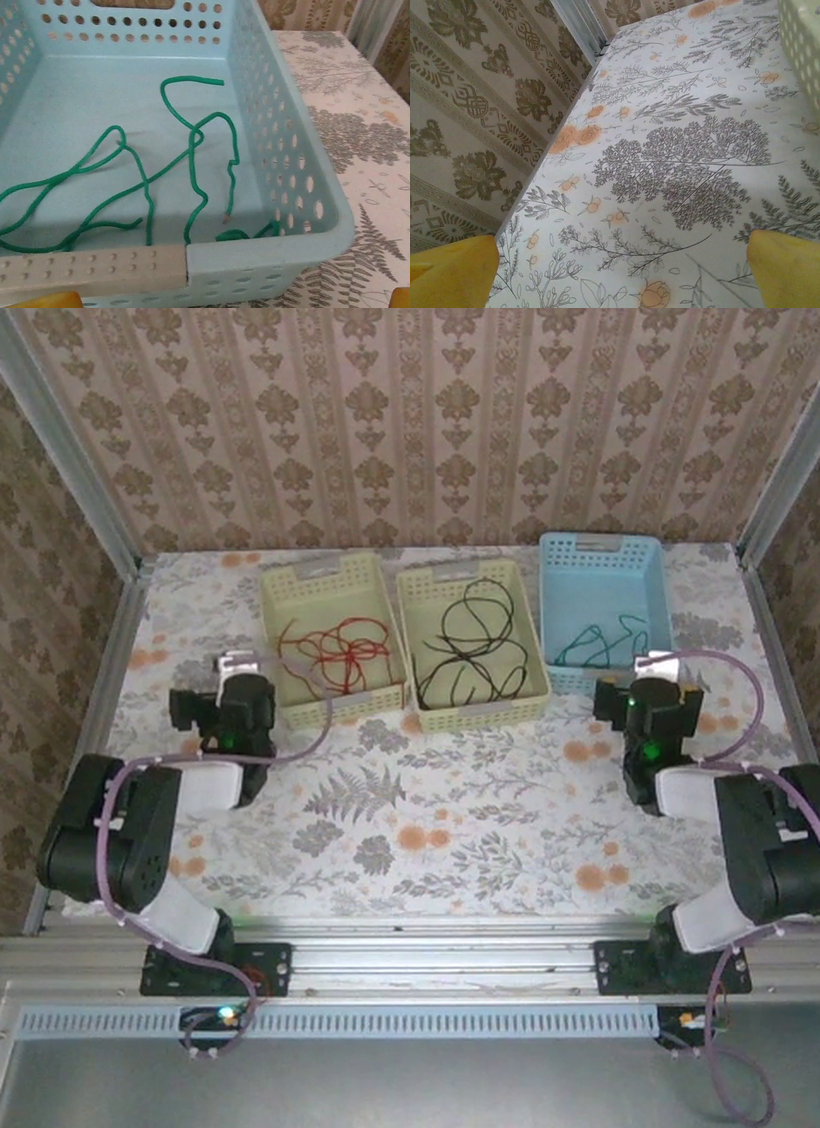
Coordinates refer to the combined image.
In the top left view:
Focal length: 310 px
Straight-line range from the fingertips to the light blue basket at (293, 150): 9.4 centimetres.
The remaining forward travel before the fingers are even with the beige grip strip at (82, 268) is 0.7 centimetres.
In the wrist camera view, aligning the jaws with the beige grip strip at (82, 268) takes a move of 4.8 centimetres to the left and 0.9 centimetres up.
